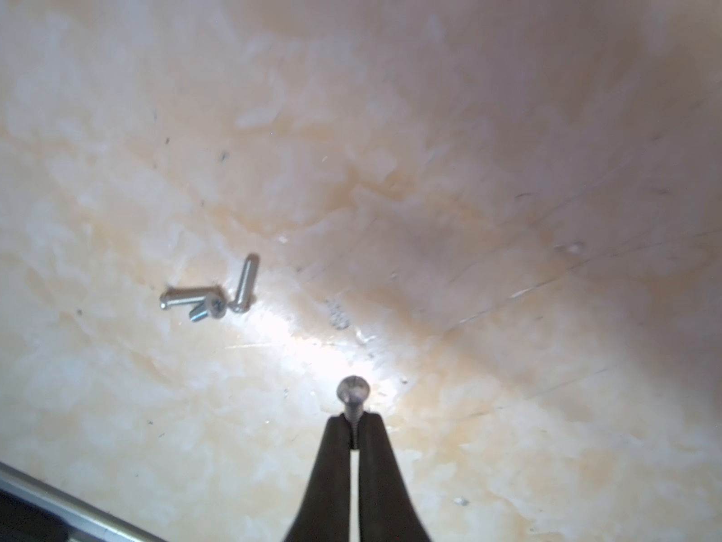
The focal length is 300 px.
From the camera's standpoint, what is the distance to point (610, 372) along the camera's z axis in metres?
0.167

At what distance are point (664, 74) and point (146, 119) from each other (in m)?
0.225

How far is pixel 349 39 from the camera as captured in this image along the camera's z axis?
0.124 m

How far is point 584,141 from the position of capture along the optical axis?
141mm

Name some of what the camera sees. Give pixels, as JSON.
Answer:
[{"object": "held screw", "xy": [352, 391]}]

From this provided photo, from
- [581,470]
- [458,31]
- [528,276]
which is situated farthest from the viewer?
[581,470]

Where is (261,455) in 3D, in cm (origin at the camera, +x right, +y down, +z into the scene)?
(-5.3, 9.1, 16.0)

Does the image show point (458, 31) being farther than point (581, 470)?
No

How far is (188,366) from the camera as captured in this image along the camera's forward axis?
147mm

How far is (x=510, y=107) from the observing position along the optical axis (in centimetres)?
13.5

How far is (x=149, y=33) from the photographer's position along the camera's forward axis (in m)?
0.118

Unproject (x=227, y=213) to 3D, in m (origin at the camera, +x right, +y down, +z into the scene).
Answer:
(-0.060, -0.024, 0.134)

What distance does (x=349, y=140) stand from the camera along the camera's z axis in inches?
5.21

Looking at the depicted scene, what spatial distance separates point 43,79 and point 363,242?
0.146 metres

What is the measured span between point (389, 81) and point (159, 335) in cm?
15.1

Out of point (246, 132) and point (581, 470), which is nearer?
point (246, 132)

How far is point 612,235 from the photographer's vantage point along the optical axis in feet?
0.495

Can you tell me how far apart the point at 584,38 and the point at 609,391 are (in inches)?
6.36
